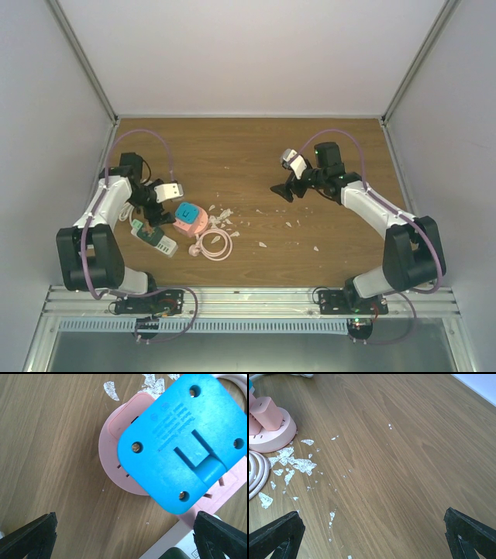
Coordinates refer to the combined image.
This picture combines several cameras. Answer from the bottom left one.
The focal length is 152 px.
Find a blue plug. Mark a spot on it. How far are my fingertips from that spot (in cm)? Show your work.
Where the fingertips would meet: pixel (124, 522), depth ≈ 9.5 cm
Blue plug: pixel (181, 443), depth ≈ 7.7 cm
Forward = object depth - fingertip depth = 7.7 - 9.5 = -1.8 cm
Right of the fingertips ≈ 2.9 cm
Down from the fingertips ≈ -4.7 cm
Total distance = sqrt(forward^2 + right^2 + down^2) = sqrt((-1.8)^2 + 2.9^2 + (-4.7)^2) = 5.8 cm
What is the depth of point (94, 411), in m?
0.184
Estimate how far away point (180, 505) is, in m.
0.079
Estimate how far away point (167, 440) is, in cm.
7.7
